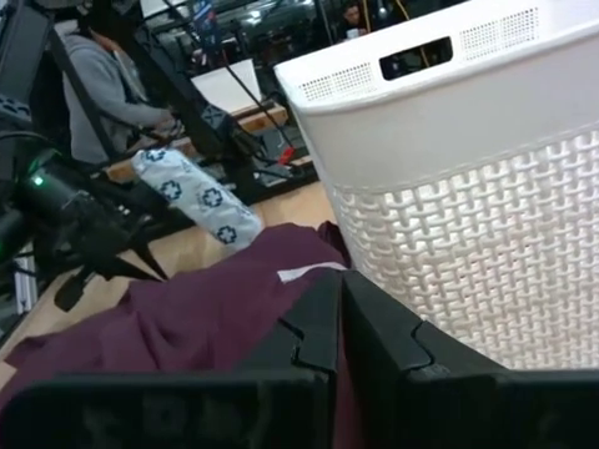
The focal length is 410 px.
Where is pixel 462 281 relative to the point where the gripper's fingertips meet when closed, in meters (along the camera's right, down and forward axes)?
(0.034, -0.002, 0.008)

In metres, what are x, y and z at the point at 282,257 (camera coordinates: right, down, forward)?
(-0.013, 0.027, 0.330)

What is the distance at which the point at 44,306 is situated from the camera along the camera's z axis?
595 mm

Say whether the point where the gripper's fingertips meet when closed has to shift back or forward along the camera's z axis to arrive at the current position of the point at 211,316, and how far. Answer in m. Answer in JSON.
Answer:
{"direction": "forward", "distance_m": 0.153}

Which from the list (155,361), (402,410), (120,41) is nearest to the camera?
(402,410)

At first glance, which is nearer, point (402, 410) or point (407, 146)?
point (402, 410)

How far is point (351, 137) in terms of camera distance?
0.098m

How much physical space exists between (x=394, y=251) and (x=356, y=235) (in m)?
0.013

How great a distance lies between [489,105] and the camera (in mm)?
91

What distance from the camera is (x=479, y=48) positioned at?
424 millimetres

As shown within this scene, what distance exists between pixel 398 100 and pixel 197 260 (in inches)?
20.47

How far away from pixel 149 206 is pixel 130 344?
492 millimetres

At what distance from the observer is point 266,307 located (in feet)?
0.830

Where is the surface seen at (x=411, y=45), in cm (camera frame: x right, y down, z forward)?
(11.8, -18.9, 42.4)

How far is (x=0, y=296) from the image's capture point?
679mm

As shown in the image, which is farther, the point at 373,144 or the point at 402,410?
the point at 373,144

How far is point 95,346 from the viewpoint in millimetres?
350

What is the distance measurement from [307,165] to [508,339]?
604mm

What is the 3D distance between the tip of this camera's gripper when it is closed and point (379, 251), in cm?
1.6

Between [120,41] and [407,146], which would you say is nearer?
[407,146]

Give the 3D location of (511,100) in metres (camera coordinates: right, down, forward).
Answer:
(0.049, -0.029, 0.092)

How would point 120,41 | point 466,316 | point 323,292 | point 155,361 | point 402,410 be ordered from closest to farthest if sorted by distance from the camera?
1. point 402,410
2. point 323,292
3. point 466,316
4. point 155,361
5. point 120,41

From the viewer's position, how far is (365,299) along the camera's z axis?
8.5 cm

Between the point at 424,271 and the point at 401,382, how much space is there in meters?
0.057

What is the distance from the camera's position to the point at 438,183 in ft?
0.332

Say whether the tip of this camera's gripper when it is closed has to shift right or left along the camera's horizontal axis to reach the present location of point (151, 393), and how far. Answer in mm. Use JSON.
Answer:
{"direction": "left", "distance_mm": 25}
